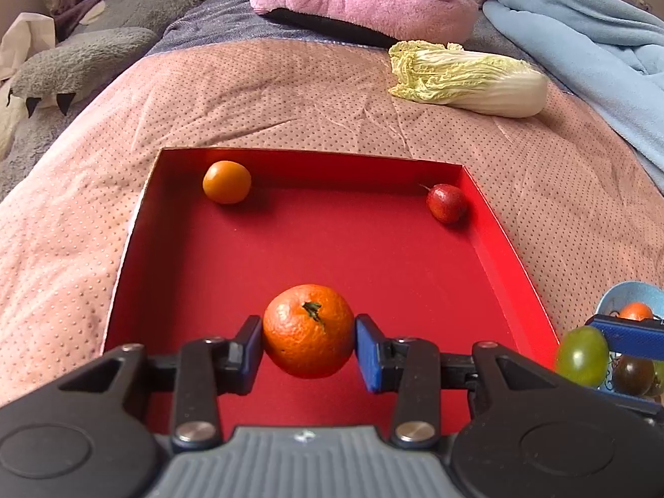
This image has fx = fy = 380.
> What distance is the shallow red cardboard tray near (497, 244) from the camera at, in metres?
I'd estimate 0.242 metres.
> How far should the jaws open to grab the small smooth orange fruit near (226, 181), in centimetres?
3.4 centimetres
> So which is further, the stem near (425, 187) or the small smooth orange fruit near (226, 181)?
The stem sits farther back.
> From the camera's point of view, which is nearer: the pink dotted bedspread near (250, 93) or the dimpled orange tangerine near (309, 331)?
The dimpled orange tangerine is nearer.
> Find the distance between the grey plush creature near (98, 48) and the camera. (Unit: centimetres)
Around 62.0 centimetres.
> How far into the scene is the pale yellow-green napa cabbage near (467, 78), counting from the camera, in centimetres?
The camera is 38.1 centimetres from the pale yellow-green napa cabbage near (467, 78).
